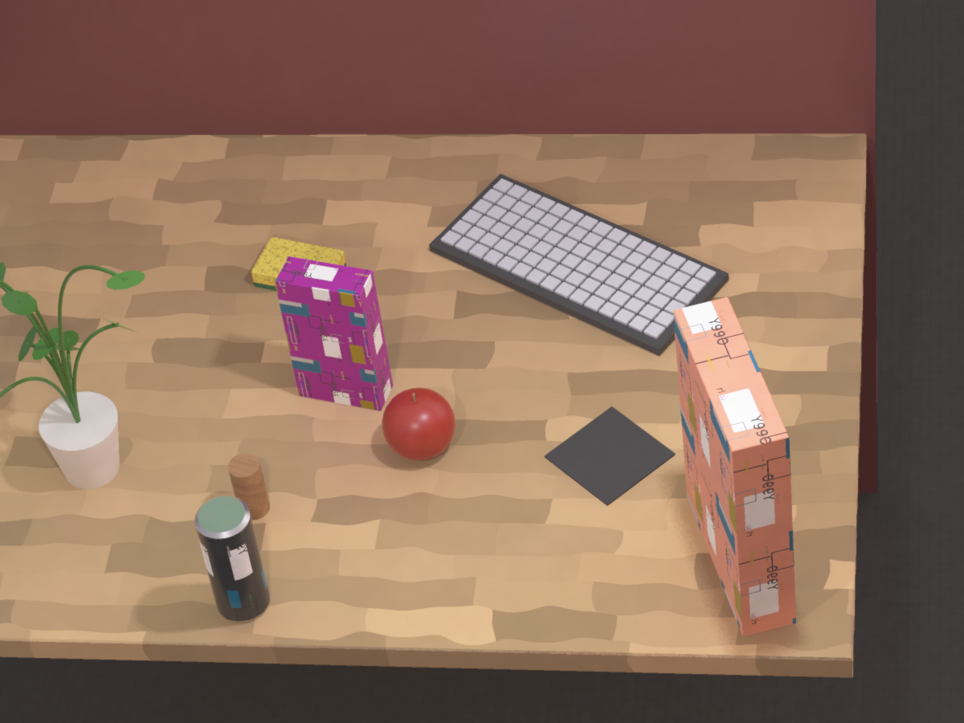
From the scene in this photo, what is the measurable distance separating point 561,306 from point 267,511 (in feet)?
1.286

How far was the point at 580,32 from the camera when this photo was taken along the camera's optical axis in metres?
3.199

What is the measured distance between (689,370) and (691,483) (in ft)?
0.620

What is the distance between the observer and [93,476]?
2.996 m

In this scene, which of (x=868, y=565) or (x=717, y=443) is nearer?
(x=717, y=443)

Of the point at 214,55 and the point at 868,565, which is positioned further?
the point at 868,565

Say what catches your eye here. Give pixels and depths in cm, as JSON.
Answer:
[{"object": "keyboard", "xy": [577, 263], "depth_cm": 314.3}, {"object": "box", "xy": [736, 466], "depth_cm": 262.3}]

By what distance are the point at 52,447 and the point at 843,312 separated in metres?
0.826

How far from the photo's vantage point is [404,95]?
3.293 meters

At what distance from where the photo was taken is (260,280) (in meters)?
3.180

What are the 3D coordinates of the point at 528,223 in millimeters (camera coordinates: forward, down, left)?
(3192, -149, -51)

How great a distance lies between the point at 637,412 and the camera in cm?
301.0

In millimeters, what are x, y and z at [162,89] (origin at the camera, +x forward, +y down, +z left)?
(3326, -306, 359)

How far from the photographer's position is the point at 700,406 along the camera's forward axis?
8.911 ft

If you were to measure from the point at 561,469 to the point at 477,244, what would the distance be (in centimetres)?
32.8

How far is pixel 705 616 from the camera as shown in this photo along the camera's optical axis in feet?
9.254

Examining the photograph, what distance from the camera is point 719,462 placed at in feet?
8.817
